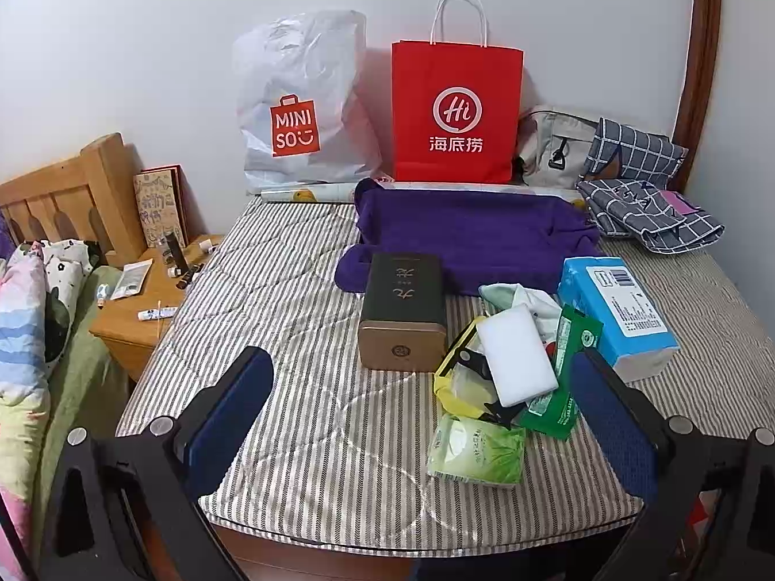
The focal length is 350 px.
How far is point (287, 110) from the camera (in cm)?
53.0
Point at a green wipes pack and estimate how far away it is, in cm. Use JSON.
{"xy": [550, 413], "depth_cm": 27.7}
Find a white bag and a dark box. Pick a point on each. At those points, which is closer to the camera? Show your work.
White bag: at (304, 125), depth: about 53.8 cm
Dark box: at (403, 315), depth: about 32.0 cm
Depths: 32.0 < 53.8
Answer: dark box
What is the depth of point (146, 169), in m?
0.714
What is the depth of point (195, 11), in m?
0.518
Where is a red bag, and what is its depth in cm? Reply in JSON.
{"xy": [455, 94], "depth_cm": 56.8}
